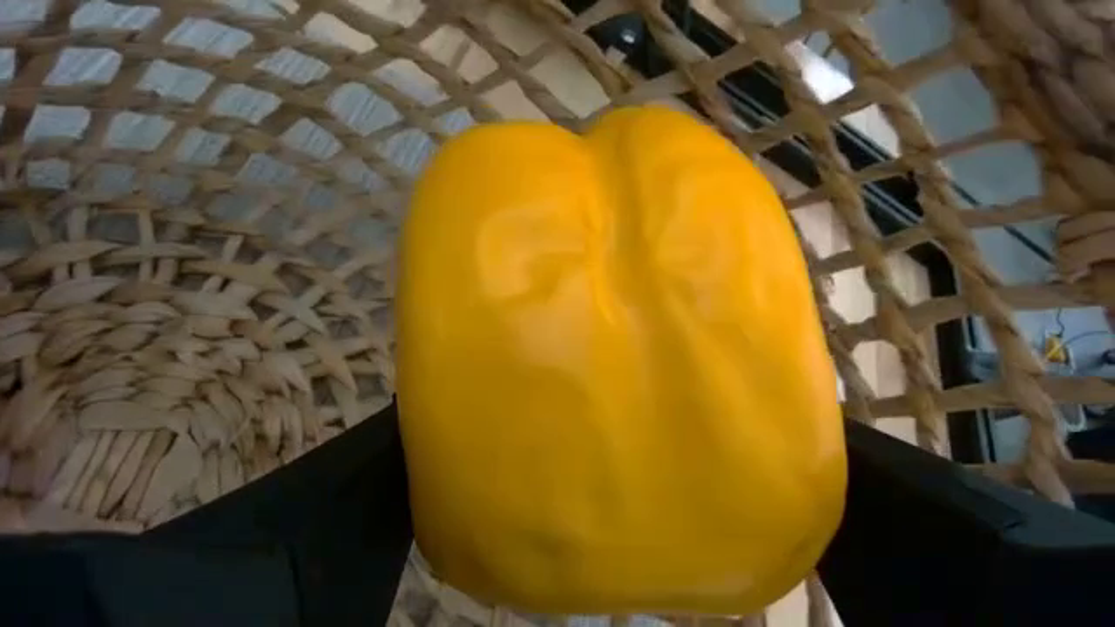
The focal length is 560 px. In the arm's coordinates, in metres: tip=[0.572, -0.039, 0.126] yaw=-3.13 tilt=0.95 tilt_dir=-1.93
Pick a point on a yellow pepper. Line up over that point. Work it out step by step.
Yellow pepper: at (621, 331)
Spot straight below the gripper: (609, 411)
Gap right in the picture ~ -0.019 m, after correcting for the viewing angle (in raw pixels, the point is right of the landing spot)
Gap up in the picture ~ -0.003 m
Picture right, in the arm's axes = (cos(yaw), sin(yaw)) = (cos(-3.13), sin(-3.13)) = (-1.000, -0.012)
Picture up, in the arm's axes = (-sin(yaw), cos(yaw)) = (0.012, -1.000)
Move = gap right * picture right + gap up * picture up = -0.019 * (-1.000, -0.012) + (-0.003) * (0.012, -1.000) = (0.019, 0.003) m
Target = tip + move = (0.572, -0.039) + (0.019, 0.003) = (0.591, -0.036) m
Distance to move = sqrt(0.019**2 + 0.003**2) = 0.019 m
Lined up before the move (within 0.02 m)? 0.019 < 0.02, so yes
